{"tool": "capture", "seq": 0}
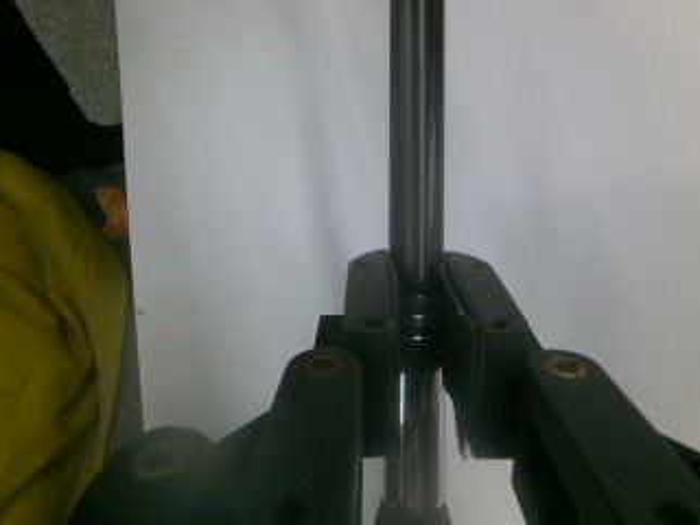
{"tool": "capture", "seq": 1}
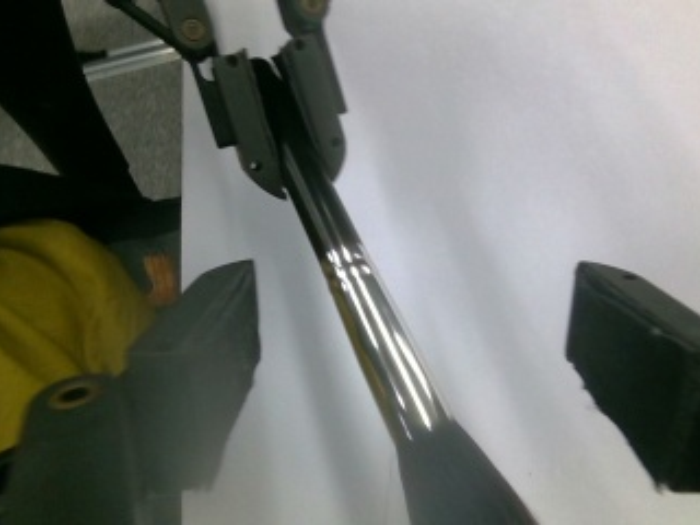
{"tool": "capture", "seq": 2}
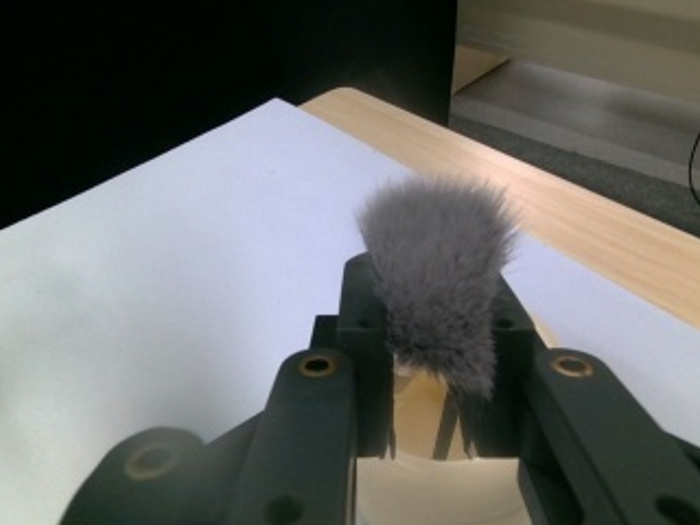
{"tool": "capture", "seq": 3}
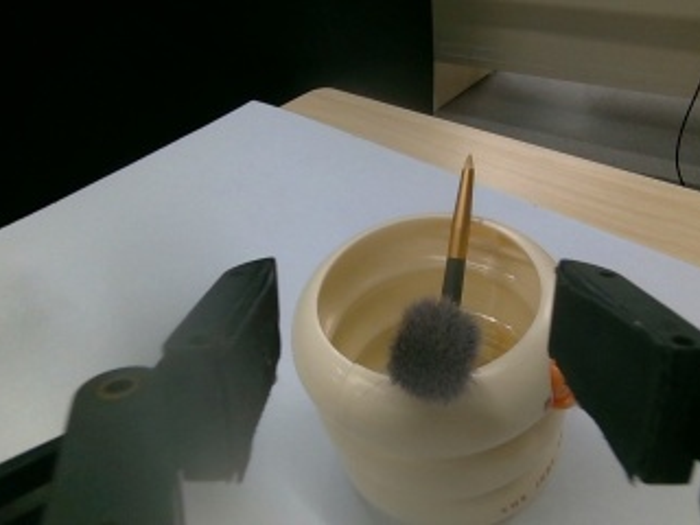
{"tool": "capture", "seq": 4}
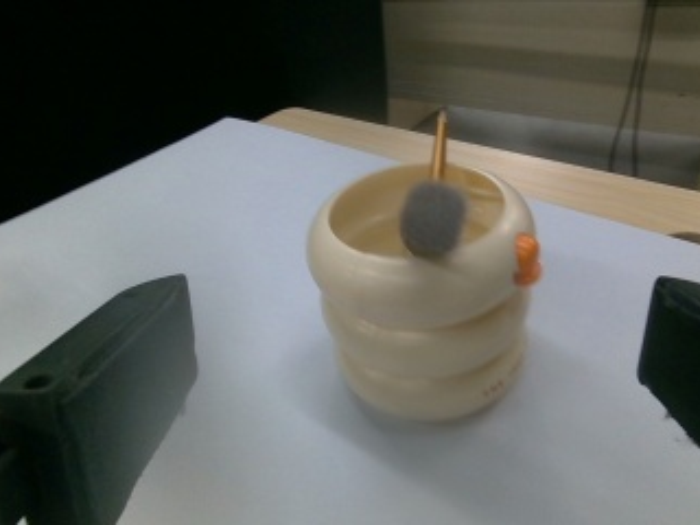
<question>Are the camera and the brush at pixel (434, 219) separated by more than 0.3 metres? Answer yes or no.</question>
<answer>No</answer>
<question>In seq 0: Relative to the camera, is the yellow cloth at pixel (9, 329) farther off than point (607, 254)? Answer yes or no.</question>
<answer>Yes</answer>
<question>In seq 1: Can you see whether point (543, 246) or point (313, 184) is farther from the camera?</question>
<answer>Point (543, 246) is further.</answer>
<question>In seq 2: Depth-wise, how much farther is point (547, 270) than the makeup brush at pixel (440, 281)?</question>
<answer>Point (547, 270) is 0.256 metres farther back.</answer>
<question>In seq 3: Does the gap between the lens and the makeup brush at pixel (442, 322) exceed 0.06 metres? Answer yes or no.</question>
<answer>Yes</answer>
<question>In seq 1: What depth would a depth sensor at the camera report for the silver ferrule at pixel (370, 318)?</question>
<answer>0.109 metres from the camera.</answer>
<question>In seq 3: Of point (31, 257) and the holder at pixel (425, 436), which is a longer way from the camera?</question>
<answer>Point (31, 257) is the more distant one.</answer>
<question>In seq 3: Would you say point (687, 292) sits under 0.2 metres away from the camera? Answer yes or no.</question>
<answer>No</answer>
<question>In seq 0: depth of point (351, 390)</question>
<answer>The depth is 0.060 metres.</answer>
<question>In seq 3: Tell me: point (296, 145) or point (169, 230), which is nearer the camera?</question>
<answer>Point (169, 230), it seems.</answer>
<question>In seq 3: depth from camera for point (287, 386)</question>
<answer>About 0.266 metres.</answer>
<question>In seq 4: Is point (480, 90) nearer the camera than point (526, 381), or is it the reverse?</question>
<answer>That would be point (526, 381).</answer>
